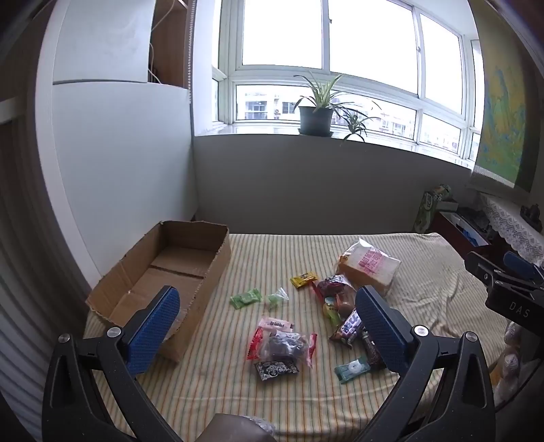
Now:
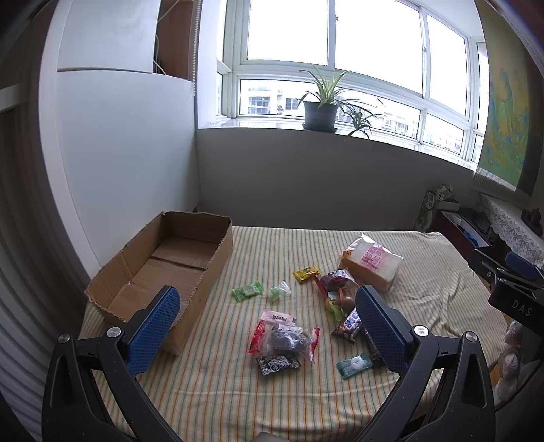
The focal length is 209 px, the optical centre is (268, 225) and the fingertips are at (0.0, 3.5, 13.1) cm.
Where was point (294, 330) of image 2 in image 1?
[292, 336]
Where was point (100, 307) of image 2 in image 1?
[101, 316]
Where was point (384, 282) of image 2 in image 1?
[381, 286]
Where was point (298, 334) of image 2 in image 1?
[295, 340]
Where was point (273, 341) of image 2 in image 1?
[271, 348]
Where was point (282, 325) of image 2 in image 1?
[279, 331]
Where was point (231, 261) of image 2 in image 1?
[229, 269]
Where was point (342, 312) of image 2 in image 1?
[339, 318]
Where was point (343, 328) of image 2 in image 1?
[340, 333]
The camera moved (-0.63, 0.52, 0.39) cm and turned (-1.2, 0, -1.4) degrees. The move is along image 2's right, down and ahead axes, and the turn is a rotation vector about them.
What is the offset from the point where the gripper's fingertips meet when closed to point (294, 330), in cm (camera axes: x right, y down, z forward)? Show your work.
Same point in image 1: (292, 336)
Lens distortion: too large to triangulate
Depth by eye ≈ 23.6 cm
Right of the camera ≈ 3.3 cm
Down from the camera ≈ 13.1 cm
From the fingertips = (right, down, depth) - fingertips = (3.3, 13.1, 23.6) - (0.0, 3.5, 13.1) = (3.3, 9.6, 10.5) cm
If I closed now, would that point be between the fingertips? no
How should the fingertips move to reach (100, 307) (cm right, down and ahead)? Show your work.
Same point in image 1: (101, 316)
Lens distortion: too large to triangulate
Depth by eye ≈ 18.8 cm
Right of the camera ≈ -21.5 cm
Down from the camera ≈ 10.5 cm
From the fingertips = (right, down, depth) - fingertips = (-21.5, 10.5, 18.8) - (0.0, 3.5, 13.1) = (-21.5, 7.0, 5.7) cm
If I closed now, would that point be between the fingertips? no
